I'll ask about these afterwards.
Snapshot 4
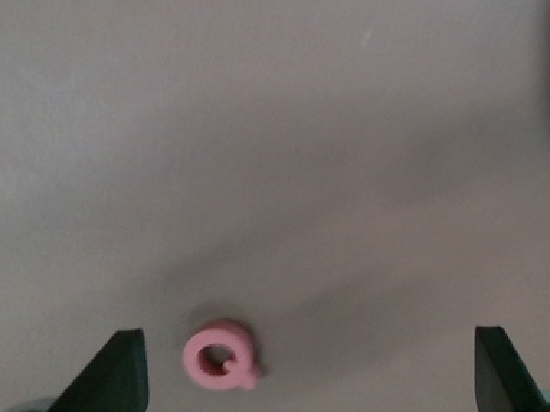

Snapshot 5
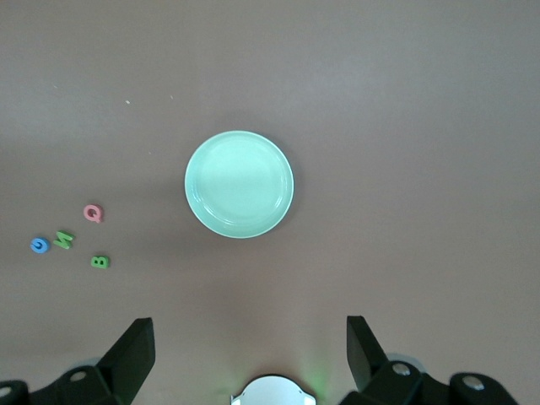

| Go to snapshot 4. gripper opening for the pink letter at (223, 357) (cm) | 4 |
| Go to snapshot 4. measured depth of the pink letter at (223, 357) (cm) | 27 |
